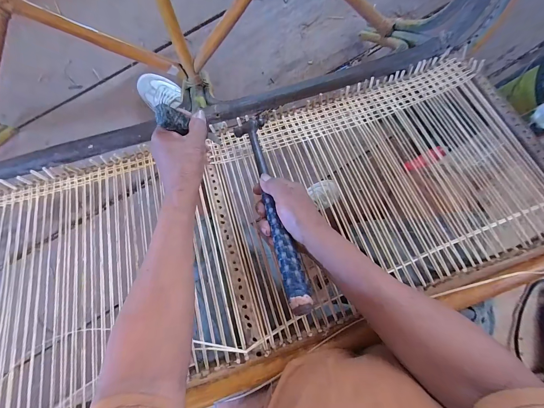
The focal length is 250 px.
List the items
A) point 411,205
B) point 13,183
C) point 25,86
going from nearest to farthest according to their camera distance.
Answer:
point 411,205, point 13,183, point 25,86

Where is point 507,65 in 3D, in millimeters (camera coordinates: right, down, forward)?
(769, -453, 829)

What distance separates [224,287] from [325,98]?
1.244ft

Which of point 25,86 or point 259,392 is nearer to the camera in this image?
point 259,392

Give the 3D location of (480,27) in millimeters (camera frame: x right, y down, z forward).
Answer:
(373, -316, 455)

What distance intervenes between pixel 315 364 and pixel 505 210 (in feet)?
1.17

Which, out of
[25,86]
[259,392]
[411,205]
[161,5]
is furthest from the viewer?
[25,86]

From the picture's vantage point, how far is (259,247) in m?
0.38

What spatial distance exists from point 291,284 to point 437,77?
469 mm

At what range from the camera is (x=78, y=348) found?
0.34 metres

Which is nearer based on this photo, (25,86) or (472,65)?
(472,65)

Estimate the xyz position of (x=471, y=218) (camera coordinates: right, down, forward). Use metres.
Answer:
(0.298, 0.021, 0.378)

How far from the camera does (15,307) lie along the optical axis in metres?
0.36

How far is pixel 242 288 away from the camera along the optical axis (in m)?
0.36

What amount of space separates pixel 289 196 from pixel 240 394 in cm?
25.5

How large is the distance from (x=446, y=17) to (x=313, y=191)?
451 mm

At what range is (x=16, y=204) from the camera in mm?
426

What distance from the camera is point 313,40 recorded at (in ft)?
2.58

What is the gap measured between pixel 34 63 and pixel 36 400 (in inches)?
33.10

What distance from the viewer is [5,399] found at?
316 mm

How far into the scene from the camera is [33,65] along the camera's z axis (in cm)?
71.4

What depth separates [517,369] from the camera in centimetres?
21.8

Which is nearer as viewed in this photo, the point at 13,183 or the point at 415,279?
the point at 415,279
